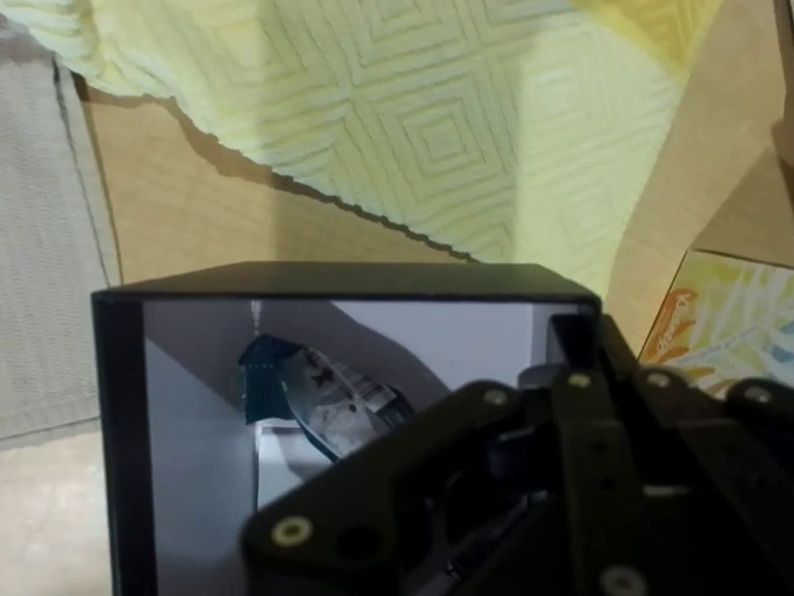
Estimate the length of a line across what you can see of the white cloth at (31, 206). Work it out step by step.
Physical size ≈ 18.7 cm
Endpoints: (31, 40), (31, 437)
Size in pixels = 437 - 40 = 397 px
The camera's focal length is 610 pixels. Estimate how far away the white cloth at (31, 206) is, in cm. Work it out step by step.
Depth = focal length * physical size / size in pixels = 610 * 18.7 / 397 = 28.7 cm
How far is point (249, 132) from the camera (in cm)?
31.0
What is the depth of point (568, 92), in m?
0.37
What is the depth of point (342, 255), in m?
0.35
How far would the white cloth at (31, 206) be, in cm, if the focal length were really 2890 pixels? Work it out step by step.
Depth = focal length * physical size / size in pixels = 2890 * 18.7 / 397 = 136.1 cm
